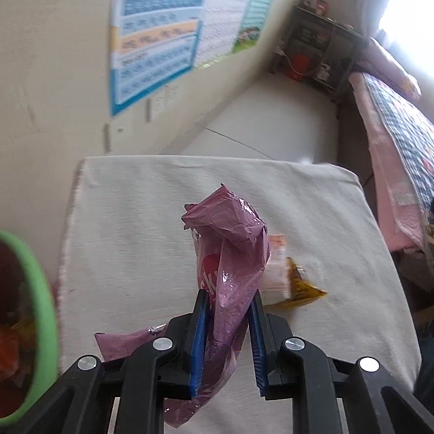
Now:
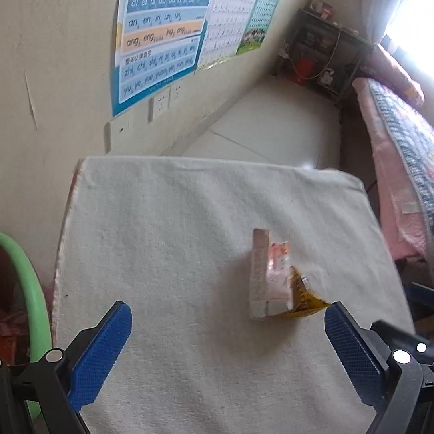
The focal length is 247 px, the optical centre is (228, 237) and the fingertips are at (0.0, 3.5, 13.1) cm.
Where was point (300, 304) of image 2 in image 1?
[297, 293]
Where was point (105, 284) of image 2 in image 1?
[109, 278]
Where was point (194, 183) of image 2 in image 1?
[193, 180]
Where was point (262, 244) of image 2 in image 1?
[259, 236]
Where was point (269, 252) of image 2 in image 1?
[265, 243]
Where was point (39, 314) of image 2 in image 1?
[46, 310]
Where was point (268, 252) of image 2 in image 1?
[264, 244]
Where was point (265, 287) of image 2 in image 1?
[261, 277]
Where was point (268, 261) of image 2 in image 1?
[264, 252]
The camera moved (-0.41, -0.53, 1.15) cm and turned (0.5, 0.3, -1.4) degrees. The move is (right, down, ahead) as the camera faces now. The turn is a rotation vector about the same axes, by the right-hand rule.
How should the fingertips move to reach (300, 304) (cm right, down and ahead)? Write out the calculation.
Match in image 1: (297, 293)
Lens distortion: small
Without the rotation = (297, 293) rotated by (-0.5, -0.3, 1.4) degrees = (294, 297)
Parallax in y = 297 − 304 = -7 px, too small to triangulate
Depth by eye ≈ 26.3 cm
Right of the camera ≈ 8.1 cm
Down from the camera ≈ 7.6 cm
Offset = (right, down, depth) − fingertips = (8.1, 7.6, 26.3) − (0.0, 3.5, 13.1) = (8.1, 4.1, 13.2) cm
Would the fingertips close on that exact spot? no
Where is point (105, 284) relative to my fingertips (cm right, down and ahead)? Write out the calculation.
Match in image 1: (109, 278)
Lens distortion: too large to triangulate
Depth by eye ≈ 24.5 cm
Right of the camera ≈ -13.6 cm
Down from the camera ≈ 5.2 cm
Offset = (right, down, depth) − fingertips = (-13.6, 5.2, 24.5) − (0.0, 3.5, 13.1) = (-13.6, 1.7, 11.4) cm
Would the fingertips close on that exact spot? no
